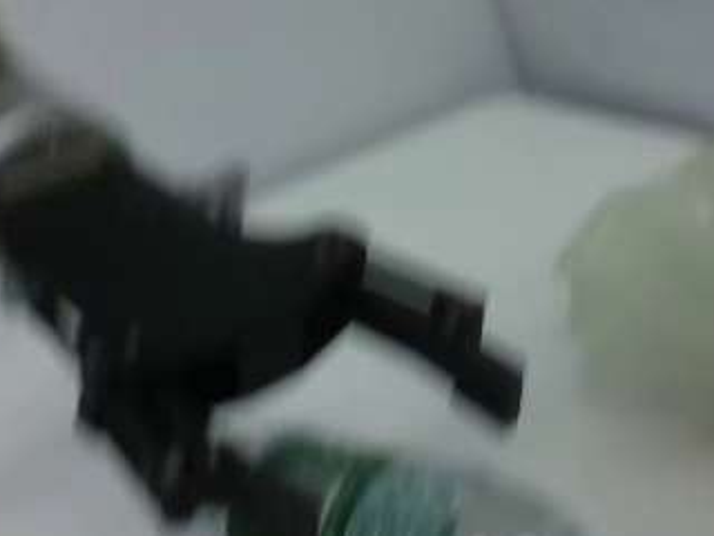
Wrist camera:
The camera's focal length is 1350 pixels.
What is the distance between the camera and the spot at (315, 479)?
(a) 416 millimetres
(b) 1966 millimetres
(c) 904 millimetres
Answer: (a) 416 millimetres
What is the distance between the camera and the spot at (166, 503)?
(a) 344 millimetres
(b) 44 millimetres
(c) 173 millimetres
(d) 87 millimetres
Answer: (a) 344 millimetres
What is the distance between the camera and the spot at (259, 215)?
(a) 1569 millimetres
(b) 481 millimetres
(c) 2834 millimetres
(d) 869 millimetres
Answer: (d) 869 millimetres
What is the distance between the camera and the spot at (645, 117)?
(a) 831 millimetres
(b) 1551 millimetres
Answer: (a) 831 millimetres
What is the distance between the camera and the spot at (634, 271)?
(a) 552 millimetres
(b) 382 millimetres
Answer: (a) 552 millimetres
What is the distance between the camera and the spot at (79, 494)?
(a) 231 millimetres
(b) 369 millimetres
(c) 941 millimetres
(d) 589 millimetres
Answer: (d) 589 millimetres
